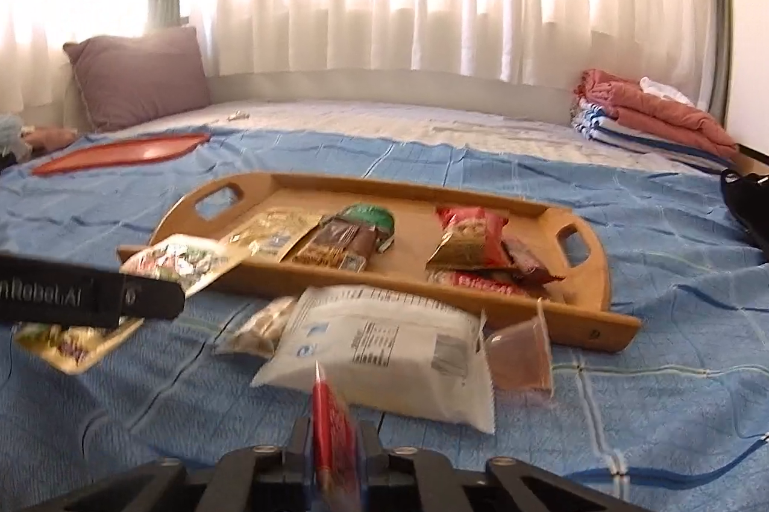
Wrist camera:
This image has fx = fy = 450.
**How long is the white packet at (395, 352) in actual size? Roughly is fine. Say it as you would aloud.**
eleven centimetres

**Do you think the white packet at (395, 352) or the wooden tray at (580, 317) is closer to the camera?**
the white packet

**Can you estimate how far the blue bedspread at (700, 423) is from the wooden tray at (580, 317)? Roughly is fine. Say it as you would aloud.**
ten centimetres

